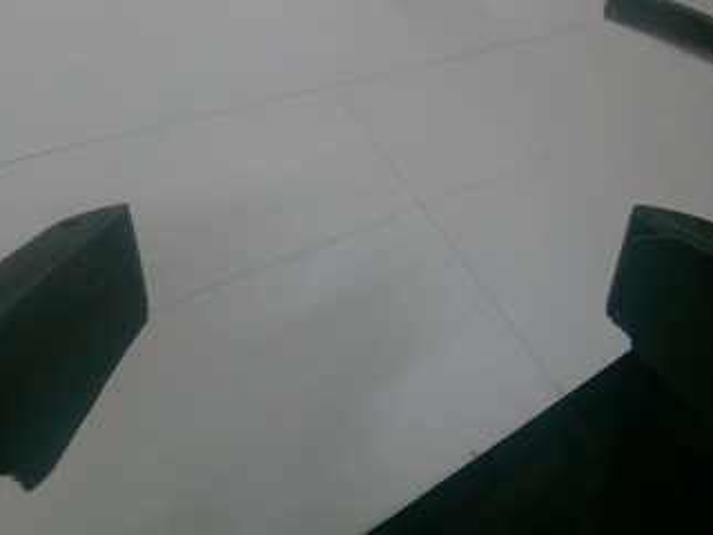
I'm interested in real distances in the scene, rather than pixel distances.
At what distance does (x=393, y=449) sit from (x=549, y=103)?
0.796 ft

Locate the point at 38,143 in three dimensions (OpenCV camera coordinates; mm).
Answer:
(-144, -56, 214)

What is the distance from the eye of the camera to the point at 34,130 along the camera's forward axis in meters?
0.22

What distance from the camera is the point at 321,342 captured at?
19.5 centimetres

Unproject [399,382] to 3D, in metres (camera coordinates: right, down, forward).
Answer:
(0.017, 0.046, 0.194)

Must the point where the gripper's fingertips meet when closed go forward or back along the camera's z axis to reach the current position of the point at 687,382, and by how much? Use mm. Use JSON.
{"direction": "back", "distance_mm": 32}

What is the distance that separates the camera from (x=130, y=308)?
0.09 metres

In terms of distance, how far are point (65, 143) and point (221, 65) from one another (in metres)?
0.09

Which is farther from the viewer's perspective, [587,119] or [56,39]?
[587,119]

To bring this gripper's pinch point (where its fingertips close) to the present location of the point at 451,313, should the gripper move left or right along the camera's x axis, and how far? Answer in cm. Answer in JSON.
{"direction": "right", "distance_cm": 4.0}

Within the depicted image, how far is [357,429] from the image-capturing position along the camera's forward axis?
7.10 inches

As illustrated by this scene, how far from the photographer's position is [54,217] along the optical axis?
19.7 centimetres

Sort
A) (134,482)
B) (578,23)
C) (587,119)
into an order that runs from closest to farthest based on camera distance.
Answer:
(134,482) < (587,119) < (578,23)

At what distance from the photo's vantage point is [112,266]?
7.9 centimetres

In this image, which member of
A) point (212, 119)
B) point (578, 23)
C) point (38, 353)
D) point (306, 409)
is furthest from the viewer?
point (578, 23)

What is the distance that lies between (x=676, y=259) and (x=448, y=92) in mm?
243

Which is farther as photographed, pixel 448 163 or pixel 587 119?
pixel 587 119

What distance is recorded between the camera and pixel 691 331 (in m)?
0.07

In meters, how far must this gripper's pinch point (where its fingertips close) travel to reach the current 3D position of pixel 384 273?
0.11

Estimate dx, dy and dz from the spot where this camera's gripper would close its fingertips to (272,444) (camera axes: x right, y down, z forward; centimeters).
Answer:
(-3.2, 6.8, 6.3)

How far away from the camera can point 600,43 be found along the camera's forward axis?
1.189ft

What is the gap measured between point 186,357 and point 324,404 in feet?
0.18

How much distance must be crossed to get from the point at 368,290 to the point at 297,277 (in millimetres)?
32

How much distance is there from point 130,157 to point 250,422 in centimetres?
13.5

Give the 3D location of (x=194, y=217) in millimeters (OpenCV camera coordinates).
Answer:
(-71, -22, 212)

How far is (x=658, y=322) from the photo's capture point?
3.17 inches

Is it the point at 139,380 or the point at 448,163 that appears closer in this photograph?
the point at 139,380
